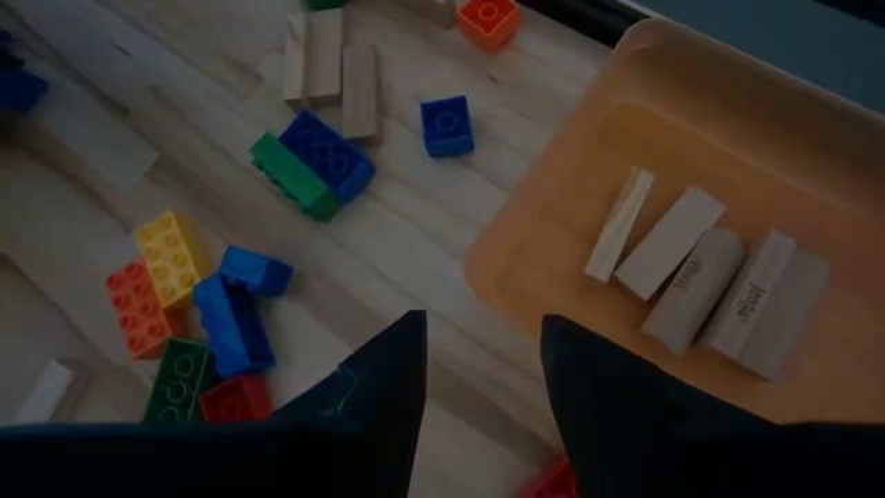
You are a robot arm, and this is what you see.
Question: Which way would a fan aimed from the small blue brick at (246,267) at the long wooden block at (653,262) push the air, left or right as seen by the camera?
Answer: right

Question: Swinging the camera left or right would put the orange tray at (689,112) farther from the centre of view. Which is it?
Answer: left

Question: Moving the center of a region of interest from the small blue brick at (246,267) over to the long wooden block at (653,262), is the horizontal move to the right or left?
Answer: right

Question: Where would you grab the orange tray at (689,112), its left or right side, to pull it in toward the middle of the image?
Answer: left

